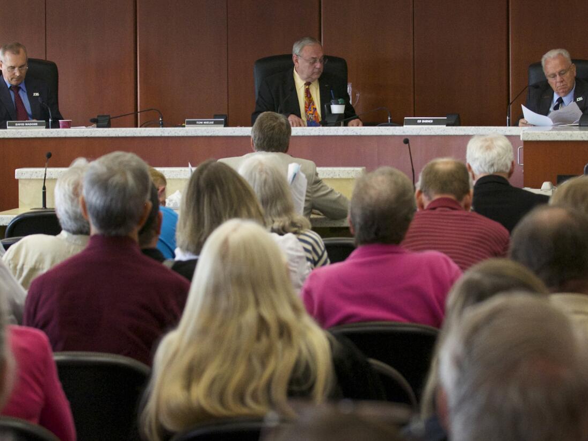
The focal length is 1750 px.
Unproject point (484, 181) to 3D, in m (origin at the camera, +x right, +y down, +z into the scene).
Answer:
(0.78, -0.16, 7.20)

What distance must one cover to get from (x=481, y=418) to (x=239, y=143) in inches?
390

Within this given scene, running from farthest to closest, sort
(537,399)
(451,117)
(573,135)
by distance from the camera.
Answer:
(451,117), (573,135), (537,399)

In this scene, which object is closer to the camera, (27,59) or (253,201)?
(253,201)

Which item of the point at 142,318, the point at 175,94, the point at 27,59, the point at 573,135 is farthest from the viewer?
the point at 175,94

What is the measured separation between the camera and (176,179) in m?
9.74

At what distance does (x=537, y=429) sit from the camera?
63.2 inches

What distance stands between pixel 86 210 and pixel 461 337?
305 cm

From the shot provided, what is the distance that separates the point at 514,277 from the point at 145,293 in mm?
1467

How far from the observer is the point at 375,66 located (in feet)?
54.0

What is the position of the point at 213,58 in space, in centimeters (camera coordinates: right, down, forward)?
(-77, -155, 1678)

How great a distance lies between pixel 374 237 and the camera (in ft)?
15.2

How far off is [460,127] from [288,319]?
7971 millimetres

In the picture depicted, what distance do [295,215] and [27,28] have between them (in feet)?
37.6

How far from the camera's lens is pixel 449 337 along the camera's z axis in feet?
6.26

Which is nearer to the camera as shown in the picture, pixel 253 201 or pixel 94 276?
pixel 94 276

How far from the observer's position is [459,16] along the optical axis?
1622cm

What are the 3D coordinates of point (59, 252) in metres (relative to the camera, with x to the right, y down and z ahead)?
(-0.75, 0.10, 5.56)

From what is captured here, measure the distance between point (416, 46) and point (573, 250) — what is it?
1310cm

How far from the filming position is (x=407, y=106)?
1652 centimetres

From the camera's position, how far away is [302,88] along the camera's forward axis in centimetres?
1335

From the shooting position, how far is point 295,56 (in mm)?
13094
